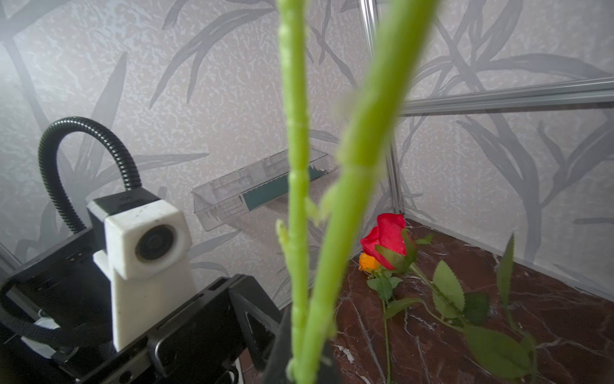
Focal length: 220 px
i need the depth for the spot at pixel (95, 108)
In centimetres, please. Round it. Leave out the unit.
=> 46
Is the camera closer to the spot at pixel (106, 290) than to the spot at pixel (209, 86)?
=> yes
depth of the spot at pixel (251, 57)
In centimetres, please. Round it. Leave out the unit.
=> 55
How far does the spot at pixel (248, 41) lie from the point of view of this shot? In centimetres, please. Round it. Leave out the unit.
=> 54
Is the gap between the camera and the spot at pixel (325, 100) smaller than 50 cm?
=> no
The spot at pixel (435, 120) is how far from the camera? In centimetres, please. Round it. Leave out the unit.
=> 62
